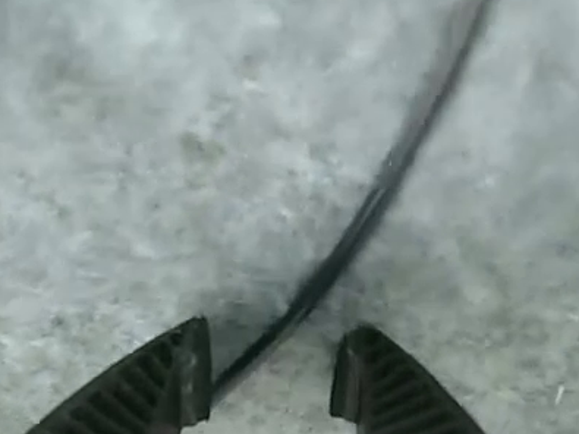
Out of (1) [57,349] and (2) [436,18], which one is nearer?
(2) [436,18]

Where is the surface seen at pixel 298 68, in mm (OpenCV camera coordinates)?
(1, -24, 109)

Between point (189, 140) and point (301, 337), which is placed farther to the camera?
point (301, 337)

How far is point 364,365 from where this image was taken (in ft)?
0.378

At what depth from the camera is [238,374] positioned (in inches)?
5.49

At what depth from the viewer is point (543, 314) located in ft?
0.429

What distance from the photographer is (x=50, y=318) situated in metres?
0.135

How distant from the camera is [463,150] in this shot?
0.376 ft

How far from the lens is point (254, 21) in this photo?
105mm

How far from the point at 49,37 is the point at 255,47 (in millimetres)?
34

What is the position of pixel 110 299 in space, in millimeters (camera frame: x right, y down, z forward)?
(-36, 17, 132)

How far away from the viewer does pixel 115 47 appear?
0.352 ft

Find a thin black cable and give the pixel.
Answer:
(414,134)

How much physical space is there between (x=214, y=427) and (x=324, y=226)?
0.057m

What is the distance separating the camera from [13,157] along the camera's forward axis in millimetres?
117

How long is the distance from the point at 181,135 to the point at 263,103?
1.5cm

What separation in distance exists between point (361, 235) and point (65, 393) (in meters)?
0.075
